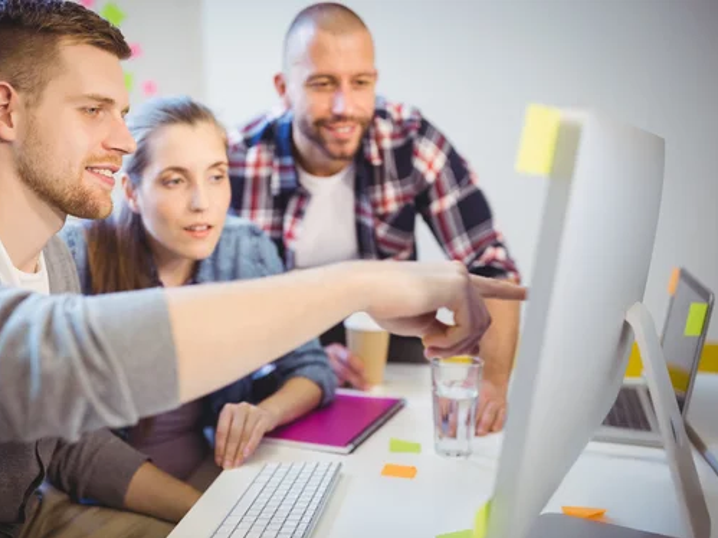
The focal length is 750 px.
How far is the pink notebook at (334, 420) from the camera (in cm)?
127.1
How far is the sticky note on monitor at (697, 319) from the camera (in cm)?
118.3
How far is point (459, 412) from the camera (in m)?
1.17
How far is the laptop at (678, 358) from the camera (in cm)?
126.8
